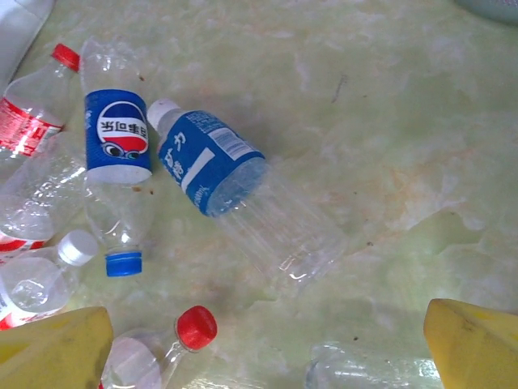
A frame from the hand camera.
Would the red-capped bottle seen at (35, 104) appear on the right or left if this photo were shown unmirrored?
Left
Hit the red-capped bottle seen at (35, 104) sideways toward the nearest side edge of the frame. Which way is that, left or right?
Left
